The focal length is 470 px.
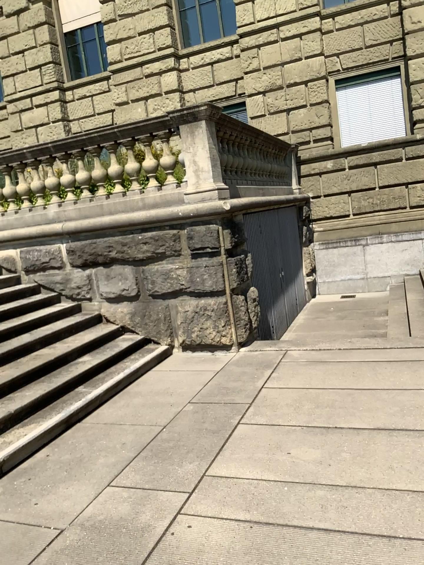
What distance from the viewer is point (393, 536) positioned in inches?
87.4

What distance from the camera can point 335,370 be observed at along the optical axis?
4562 millimetres

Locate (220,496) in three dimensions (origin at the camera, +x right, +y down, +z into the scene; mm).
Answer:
(57, 1269, 2721)

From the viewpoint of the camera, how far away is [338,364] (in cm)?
474

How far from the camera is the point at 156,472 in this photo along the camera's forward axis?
309cm

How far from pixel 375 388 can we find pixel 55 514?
105 inches

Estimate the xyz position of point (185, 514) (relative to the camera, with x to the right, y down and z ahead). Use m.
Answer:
(-0.14, 1.31, 2.61)

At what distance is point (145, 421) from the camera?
393cm

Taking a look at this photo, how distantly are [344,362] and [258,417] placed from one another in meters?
1.44

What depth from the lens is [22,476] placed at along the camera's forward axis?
130 inches

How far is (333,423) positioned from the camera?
3.45m

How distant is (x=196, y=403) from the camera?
4168 mm

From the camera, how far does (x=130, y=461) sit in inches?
130

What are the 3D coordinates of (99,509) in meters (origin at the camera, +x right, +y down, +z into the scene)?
(-0.65, 1.37, 2.77)

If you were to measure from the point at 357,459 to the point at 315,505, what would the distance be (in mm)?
545
